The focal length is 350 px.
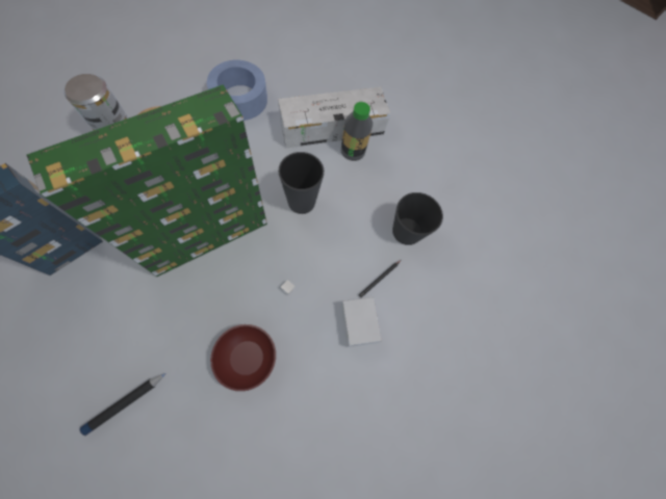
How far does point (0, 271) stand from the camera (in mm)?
571

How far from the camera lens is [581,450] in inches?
21.40

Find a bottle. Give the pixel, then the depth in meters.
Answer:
(357, 132), 0.625 meters

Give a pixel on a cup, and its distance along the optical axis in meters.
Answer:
(301, 177), 0.631 meters

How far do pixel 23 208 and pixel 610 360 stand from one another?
36.62 inches

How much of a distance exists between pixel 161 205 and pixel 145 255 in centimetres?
11.8

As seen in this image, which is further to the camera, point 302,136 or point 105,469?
point 302,136

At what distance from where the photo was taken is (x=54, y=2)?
794 millimetres

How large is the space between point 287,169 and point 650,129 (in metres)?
0.851

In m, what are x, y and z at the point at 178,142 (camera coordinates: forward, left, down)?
(0.362, 0.162, -0.112)

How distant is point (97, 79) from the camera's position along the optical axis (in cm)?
57.5

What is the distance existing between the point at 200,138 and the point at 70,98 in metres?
0.359

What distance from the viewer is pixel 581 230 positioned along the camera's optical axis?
688mm

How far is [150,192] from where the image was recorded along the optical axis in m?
0.404

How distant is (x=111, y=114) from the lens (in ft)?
1.975

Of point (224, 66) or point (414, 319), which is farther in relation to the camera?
point (224, 66)

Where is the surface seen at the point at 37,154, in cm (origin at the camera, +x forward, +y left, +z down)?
(34.1, 29.1, -9.4)

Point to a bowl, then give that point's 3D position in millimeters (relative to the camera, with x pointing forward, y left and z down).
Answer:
[242, 358], at (549, 143, 173)

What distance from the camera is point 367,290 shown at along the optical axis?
1.971 feet
